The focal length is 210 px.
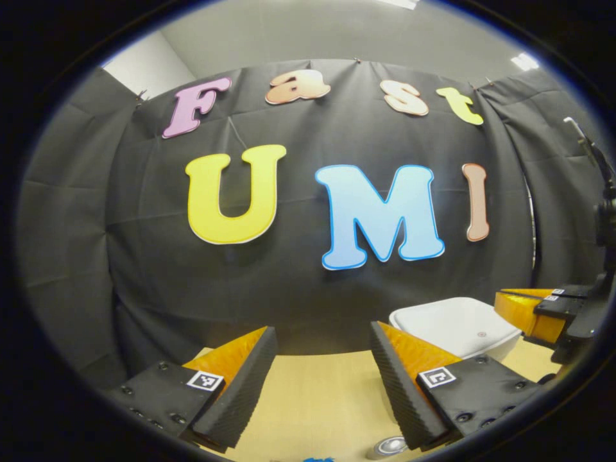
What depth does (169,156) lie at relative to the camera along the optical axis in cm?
62.7

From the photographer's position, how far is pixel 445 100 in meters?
0.609

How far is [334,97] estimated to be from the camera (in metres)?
0.642

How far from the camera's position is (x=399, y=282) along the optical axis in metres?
0.558

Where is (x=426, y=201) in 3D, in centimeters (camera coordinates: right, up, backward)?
(37.5, 11.1, -57.2)

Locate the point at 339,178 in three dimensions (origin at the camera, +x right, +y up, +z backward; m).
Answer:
(0.094, 0.179, -0.593)

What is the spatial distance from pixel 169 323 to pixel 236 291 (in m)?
0.373

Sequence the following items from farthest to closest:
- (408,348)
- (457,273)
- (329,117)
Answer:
(329,117) → (457,273) → (408,348)

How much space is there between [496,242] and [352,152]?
69.5cm

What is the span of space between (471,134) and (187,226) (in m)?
1.213

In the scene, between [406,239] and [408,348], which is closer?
[408,348]

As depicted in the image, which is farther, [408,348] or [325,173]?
[325,173]

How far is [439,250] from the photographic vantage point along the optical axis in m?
0.554

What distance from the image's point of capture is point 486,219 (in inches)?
22.39

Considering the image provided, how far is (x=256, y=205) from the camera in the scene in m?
0.591

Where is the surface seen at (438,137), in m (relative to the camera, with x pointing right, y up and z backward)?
(0.493, 0.414, -0.597)

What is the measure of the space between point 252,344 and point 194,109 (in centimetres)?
100.0

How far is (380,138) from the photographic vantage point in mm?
610

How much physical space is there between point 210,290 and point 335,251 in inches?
16.53

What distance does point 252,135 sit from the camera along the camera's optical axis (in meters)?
0.631

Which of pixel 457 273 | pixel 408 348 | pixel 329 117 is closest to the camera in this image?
pixel 408 348

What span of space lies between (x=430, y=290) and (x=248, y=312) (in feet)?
1.923
